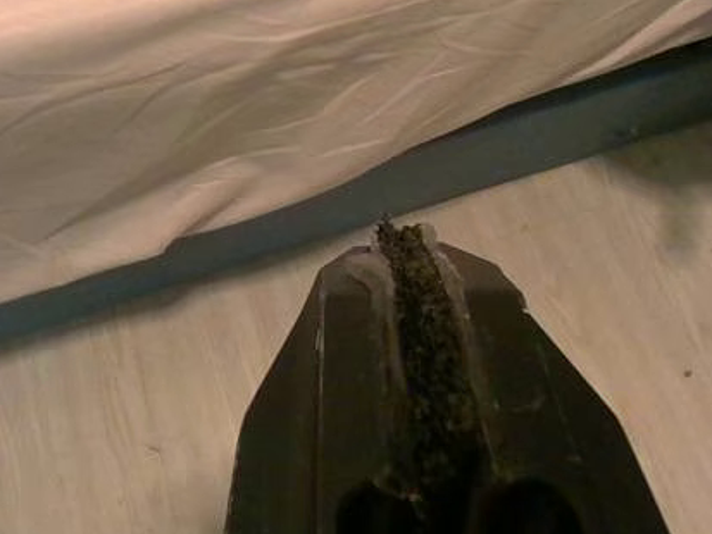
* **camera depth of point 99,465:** 673 millimetres.
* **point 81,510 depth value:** 662 millimetres.
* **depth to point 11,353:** 688 millimetres.
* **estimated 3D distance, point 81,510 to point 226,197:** 380 millimetres.
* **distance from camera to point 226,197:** 465 millimetres.
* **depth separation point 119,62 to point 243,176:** 120 millimetres.
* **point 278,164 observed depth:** 459 millimetres.
